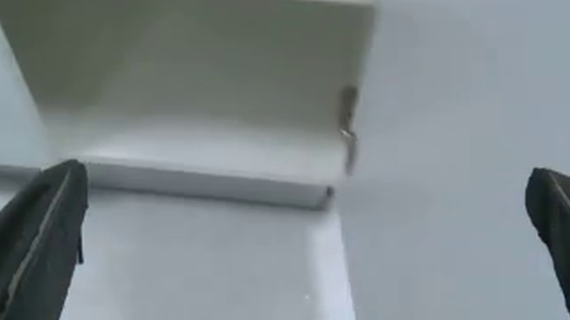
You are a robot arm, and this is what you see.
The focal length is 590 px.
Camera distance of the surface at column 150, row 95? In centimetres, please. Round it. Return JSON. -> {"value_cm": 80}
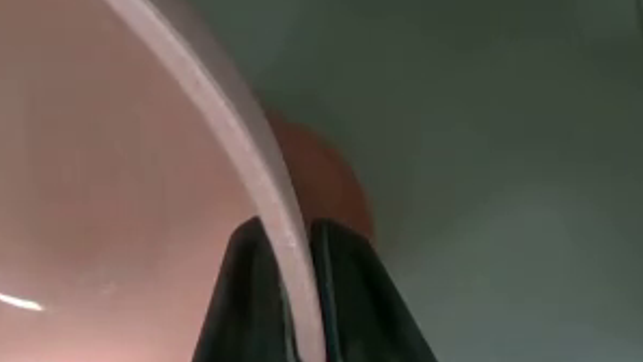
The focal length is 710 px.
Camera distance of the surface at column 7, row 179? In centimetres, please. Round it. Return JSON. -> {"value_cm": 15}
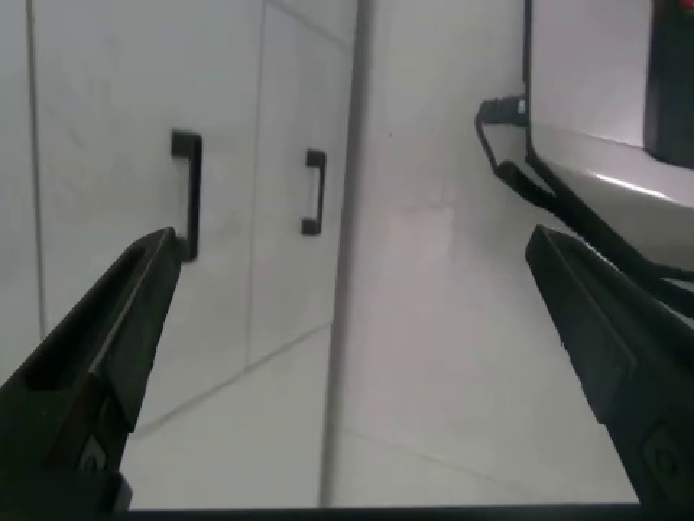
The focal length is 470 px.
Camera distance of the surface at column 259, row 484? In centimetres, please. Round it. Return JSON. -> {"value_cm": 56}
